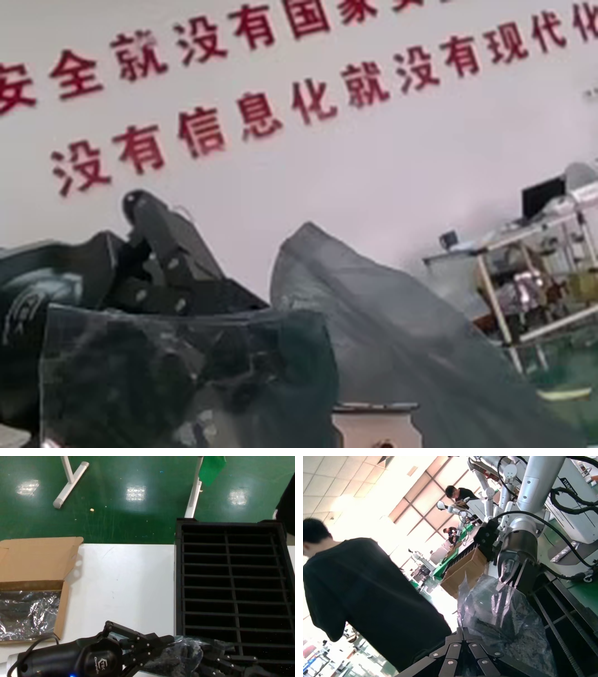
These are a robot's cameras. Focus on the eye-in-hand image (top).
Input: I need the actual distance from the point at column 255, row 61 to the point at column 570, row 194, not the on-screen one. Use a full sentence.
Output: The distance separating the point at column 255, row 61 and the point at column 570, row 194 is roughly 1.99 m.
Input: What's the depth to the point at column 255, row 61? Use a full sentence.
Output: The distance between the lens and the point at column 255, row 61 is 5.30 m.
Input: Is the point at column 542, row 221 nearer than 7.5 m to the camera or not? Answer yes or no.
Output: Yes
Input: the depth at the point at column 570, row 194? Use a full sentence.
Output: The image puts the point at column 570, row 194 at a depth of 4.74 m.
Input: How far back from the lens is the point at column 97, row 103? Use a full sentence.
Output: Along the camera's viewing axis, the point at column 97, row 103 is 5.01 m out.
